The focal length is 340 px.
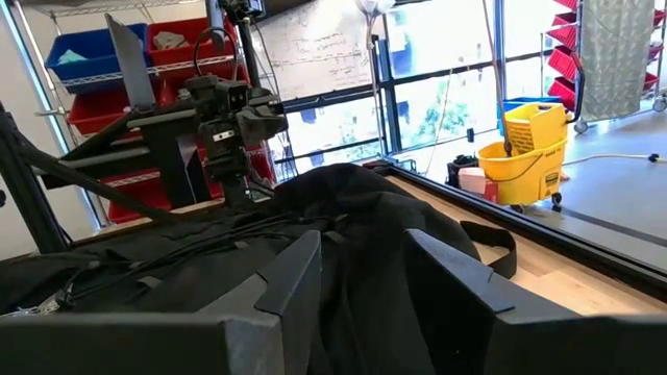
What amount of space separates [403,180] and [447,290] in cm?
69.0

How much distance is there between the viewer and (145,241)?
383 millimetres

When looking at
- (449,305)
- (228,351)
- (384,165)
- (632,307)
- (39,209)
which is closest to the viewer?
(228,351)

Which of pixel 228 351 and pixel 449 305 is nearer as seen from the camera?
pixel 228 351

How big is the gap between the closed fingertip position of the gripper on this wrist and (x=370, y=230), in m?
0.180

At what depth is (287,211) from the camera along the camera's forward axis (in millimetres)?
418

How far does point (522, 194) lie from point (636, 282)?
2105mm

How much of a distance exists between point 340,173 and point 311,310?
333 millimetres

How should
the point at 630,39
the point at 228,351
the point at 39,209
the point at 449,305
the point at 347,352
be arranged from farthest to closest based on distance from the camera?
the point at 630,39, the point at 39,209, the point at 347,352, the point at 449,305, the point at 228,351

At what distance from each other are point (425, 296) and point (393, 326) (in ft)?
0.457

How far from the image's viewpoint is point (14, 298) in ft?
0.981

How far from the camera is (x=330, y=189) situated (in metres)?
0.408

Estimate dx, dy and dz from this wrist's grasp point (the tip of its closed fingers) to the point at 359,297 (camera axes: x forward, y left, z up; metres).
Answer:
(0.130, -0.007, -0.059)

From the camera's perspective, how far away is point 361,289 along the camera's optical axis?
24.6cm

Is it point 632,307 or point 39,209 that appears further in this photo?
point 39,209

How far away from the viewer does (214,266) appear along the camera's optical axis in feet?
0.958

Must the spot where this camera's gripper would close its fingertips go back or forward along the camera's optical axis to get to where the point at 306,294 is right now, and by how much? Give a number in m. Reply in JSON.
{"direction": "back", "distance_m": 0.032}

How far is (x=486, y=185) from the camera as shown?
2.262 meters

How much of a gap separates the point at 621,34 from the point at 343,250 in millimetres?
4479

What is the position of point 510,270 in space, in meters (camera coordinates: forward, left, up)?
(0.389, -0.204, -0.095)

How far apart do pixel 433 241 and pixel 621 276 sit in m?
0.380

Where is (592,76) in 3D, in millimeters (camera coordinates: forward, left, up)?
(3439, -2667, 1158)

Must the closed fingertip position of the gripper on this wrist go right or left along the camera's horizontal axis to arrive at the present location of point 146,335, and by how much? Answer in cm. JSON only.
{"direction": "left", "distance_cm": 3.0}

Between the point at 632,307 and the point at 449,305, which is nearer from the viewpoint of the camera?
the point at 449,305

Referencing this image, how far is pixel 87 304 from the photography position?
0.262 m

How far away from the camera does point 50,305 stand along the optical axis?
277 mm

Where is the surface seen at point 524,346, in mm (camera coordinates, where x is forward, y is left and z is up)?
(50, -29, -24)
